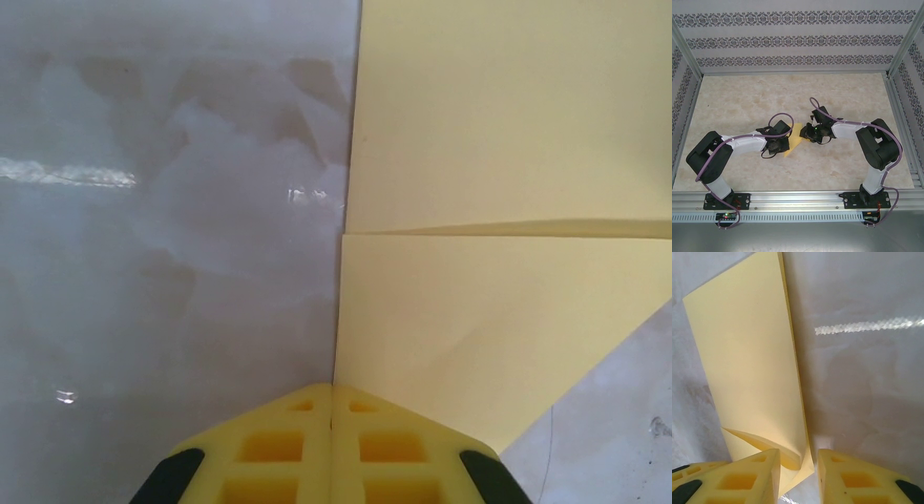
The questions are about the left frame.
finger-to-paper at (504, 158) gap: 0.069 metres
